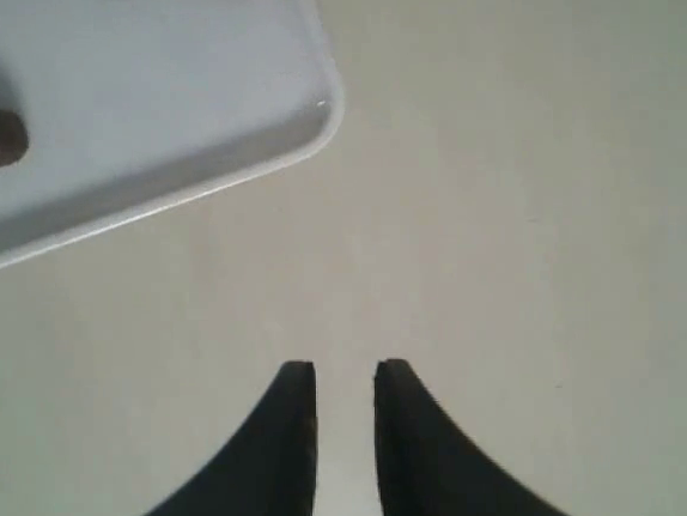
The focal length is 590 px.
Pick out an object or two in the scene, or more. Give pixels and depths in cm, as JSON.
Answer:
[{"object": "tray", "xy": [175, 109], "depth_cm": 26.8}]

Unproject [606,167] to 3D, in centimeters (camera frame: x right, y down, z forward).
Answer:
(15.0, -5.2, 34.0)

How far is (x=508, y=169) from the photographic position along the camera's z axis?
323 mm

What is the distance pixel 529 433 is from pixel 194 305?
0.218 metres

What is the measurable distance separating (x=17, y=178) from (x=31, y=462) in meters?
0.136

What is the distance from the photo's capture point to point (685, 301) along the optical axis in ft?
1.238

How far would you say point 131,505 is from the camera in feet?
1.004

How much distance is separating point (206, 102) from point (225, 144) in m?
0.021

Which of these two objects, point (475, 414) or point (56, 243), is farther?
point (475, 414)

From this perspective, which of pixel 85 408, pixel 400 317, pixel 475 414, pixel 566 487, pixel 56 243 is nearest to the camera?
pixel 56 243

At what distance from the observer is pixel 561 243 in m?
0.342

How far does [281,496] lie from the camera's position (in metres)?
0.073

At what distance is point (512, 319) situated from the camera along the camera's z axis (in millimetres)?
344

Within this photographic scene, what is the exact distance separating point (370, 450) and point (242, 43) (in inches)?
8.94

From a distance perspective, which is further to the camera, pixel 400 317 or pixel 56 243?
pixel 400 317

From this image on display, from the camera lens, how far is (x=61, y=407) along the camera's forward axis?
285 mm

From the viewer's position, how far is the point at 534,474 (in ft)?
1.231

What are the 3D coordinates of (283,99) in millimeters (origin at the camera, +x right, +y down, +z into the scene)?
(-29, -76, 281)
